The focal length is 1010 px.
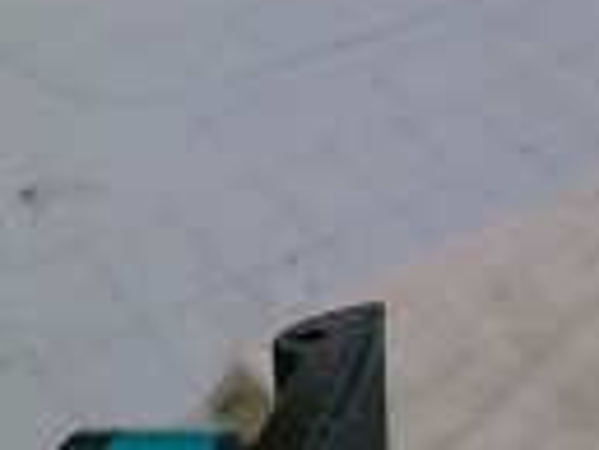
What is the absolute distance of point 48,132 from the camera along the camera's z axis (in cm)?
23.0

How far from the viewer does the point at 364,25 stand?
272 mm

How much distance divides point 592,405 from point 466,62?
4.45 inches

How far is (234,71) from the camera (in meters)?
0.25

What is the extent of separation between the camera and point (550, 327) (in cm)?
19.3

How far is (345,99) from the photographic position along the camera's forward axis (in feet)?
0.81

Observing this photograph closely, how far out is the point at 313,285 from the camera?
199 mm

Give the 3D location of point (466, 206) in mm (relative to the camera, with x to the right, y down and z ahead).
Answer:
(37, -4, 219)

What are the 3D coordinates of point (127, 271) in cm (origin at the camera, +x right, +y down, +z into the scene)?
(-3.1, 0.9, 20.0)

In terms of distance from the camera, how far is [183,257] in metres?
0.20

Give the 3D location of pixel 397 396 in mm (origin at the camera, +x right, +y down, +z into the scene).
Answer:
(18, 31, 179)

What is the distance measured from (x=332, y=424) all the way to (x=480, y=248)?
0.442 ft

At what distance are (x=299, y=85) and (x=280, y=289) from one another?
6.9 centimetres

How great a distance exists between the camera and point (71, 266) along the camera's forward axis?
7.89 inches

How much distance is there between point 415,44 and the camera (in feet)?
0.88

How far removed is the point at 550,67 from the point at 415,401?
121 mm
